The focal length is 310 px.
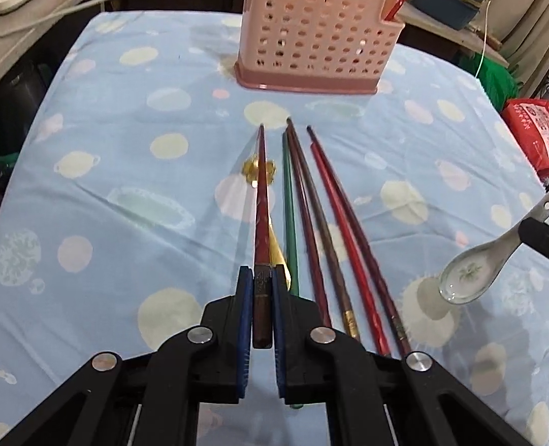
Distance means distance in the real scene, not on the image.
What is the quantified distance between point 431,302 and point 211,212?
0.642 ft

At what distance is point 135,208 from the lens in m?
0.23

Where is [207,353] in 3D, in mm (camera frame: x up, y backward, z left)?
(-34, -74, 16)

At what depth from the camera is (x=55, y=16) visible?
25.9cm

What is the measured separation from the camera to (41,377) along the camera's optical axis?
0.15 m

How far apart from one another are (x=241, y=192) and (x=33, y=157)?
0.692ft

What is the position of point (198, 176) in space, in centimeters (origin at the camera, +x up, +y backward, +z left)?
(3.9, -25.5, 6.4)

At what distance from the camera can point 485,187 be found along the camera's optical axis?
12.77 inches

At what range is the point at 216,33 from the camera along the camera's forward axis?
0.39 metres

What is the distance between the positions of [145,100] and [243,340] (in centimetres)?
29.6

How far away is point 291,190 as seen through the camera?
0.27m

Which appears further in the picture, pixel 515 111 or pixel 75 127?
pixel 515 111

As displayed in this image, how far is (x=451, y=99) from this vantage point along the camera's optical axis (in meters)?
0.42

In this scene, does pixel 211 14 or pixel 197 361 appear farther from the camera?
pixel 211 14

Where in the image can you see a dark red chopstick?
(261, 209)

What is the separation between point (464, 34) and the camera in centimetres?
67.3

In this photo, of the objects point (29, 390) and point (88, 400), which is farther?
point (29, 390)

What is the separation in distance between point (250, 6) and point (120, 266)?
26.7cm
